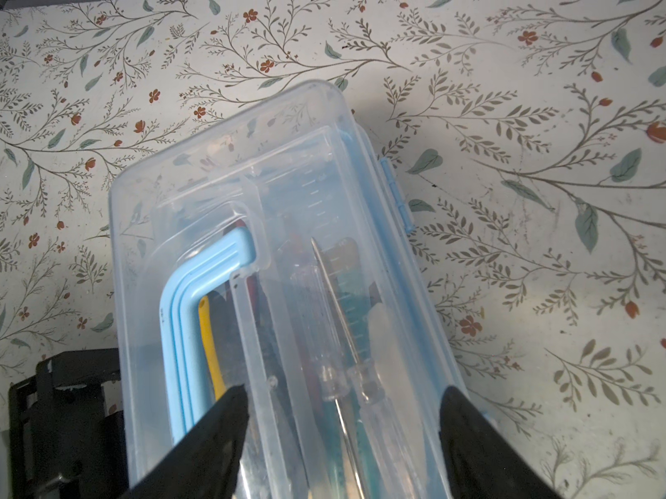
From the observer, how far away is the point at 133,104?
1.143ft

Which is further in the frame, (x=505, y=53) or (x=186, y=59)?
(x=186, y=59)

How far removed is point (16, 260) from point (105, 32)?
30.1cm

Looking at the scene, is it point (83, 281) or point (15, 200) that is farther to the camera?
point (15, 200)

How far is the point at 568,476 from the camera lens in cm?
18.1

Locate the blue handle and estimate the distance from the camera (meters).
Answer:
(183,302), 0.133 meters

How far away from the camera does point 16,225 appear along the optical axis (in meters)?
0.35

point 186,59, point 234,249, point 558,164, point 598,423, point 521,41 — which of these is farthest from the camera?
point 186,59

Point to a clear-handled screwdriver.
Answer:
(338,302)

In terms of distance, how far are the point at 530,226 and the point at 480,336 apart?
0.09 metres

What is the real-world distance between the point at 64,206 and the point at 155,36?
22.8 centimetres

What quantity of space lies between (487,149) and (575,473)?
0.742ft

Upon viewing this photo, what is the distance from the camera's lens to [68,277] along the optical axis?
1.047 ft

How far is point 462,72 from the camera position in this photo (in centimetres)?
25.3

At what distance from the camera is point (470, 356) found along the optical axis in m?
0.21

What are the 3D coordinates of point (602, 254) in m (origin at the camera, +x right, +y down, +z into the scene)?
(0.199, 0.004, 0.199)

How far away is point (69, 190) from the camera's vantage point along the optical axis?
345 mm

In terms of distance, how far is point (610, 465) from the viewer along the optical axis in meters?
0.18

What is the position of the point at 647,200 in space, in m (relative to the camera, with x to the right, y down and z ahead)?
(0.234, -0.034, 0.198)
